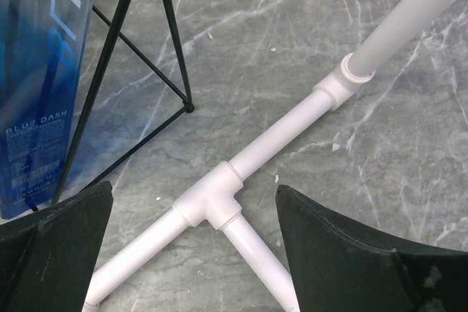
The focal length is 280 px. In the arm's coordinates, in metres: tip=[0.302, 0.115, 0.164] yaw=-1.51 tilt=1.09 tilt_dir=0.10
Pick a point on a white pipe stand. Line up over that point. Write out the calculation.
White pipe stand: at (209, 195)
Spot straight below the gripper: (205, 202)
Gap right in the image ≈ 0.003 m
Gap up in the image ≈ 0.007 m
Image right, in the arm's axes = (cos(yaw), sin(yaw)) = (cos(-1.51), sin(-1.51)) = (0.061, -0.998)
Image up, in the arm's axes = (-sin(yaw), cos(yaw)) = (0.998, 0.061)
Move = gap right · image right + gap up · image up = 0.003 · (0.061, -0.998) + 0.007 · (0.998, 0.061) = (0.007, -0.003) m
Goal = tip + move = (0.302, 0.115) + (0.007, -0.003) = (0.309, 0.112) m
Distance to move = √(0.007² + (-0.003)²) = 0.008 m
Lined up before the move (within 0.02 m)? 0.008 < 0.02, so yes
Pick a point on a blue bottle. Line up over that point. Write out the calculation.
Blue bottle: at (7, 97)
Spot straight below the gripper: (205, 202)
Gap right in the image ≈ -0.110 m
Gap up in the image ≈ 0.054 m
Image right, in the arm's axes = (cos(yaw), sin(yaw)) = (cos(-1.51), sin(-1.51)) = (0.061, -0.998)
Image up, in the arm's axes = (-sin(yaw), cos(yaw)) = (0.998, 0.061)
Move = gap right · image right + gap up · image up = -0.110 · (0.061, -0.998) + 0.054 · (0.998, 0.061) = (0.047, 0.113) m
Goal = tip + move = (0.302, 0.115) + (0.047, 0.113) = (0.349, 0.228) m
Distance to move = √(0.047² + 0.113²) = 0.122 m
Lined up before the move (within 0.02 m)? 0.122 ≥ 0.02, so no
